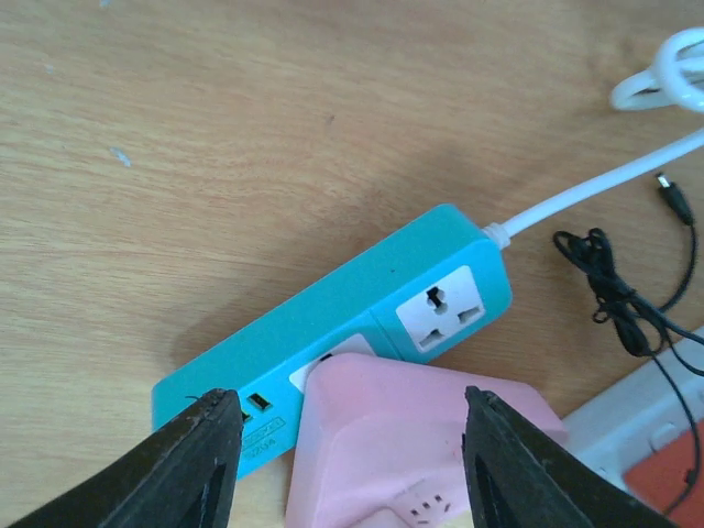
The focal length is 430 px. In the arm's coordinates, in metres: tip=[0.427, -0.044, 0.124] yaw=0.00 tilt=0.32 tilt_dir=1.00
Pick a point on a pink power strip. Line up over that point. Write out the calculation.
Pink power strip: at (377, 462)
Spot straight below the gripper: (319, 310)
Gap right in the image ≈ 0.020 m
Gap up in the image ≈ -0.053 m
Image right, in the arm's axes = (cos(yaw), sin(yaw)) = (cos(0.00), sin(0.00)) = (1.000, 0.000)
Image up, in the arm's axes = (-sin(yaw), cos(yaw)) = (0.000, 1.000)
Move = gap right × image right + gap up × image up = 0.020 × (1.000, 0.000) + (-0.053) × (0.000, 1.000) = (0.020, -0.053) m
Goal = tip + move = (0.427, -0.044) + (0.020, -0.053) = (0.447, -0.097) m
Length of the move = √(0.020² + (-0.053)²) = 0.057 m
Lined up already (within 0.02 m)? 0.057 ≥ 0.02, so no
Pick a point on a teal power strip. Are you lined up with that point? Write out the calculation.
Teal power strip: at (424, 288)
Spot straight below the gripper: (319, 310)
Gap right in the image ≈ 0.040 m
Gap up in the image ≈ 0.010 m
Image right, in the arm's axes = (cos(yaw), sin(yaw)) = (cos(0.00), sin(0.00)) = (1.000, 0.000)
Image up, in the arm's axes = (-sin(yaw), cos(yaw)) = (0.000, 1.000)
Move = gap right × image right + gap up × image up = 0.040 × (1.000, 0.000) + 0.010 × (0.000, 1.000) = (0.040, 0.010) m
Goal = tip + move = (0.427, -0.044) + (0.040, 0.010) = (0.467, -0.034) m
Length of the move = √(0.040² + 0.010²) = 0.041 m
Lined up (within 0.02 m)? 0.041 ≥ 0.02, so no
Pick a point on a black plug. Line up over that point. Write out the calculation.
Black plug: at (671, 193)
Spot straight below the gripper: (319, 310)
Gap right in the image ≈ 0.180 m
Gap up in the image ≈ 0.047 m
Image right, in the arm's axes = (cos(yaw), sin(yaw)) = (cos(0.00), sin(0.00)) = (1.000, 0.000)
Image up, in the arm's axes = (-sin(yaw), cos(yaw)) = (0.000, 1.000)
Move = gap right × image right + gap up × image up = 0.180 × (1.000, 0.000) + 0.047 × (0.000, 1.000) = (0.180, 0.047) m
Goal = tip + move = (0.427, -0.044) + (0.180, 0.047) = (0.607, 0.003) m
Length of the move = √(0.180² + 0.047²) = 0.186 m
Lined up already (within 0.02 m)? 0.186 ≥ 0.02, so no
